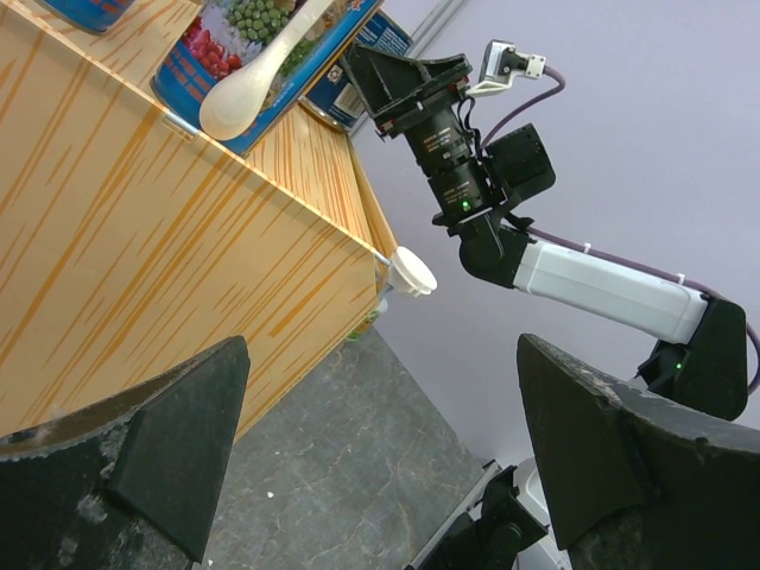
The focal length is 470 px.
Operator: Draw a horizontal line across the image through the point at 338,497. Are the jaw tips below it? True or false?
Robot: false
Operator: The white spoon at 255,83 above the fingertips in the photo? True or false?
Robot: true
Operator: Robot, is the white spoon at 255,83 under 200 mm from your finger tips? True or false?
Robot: true
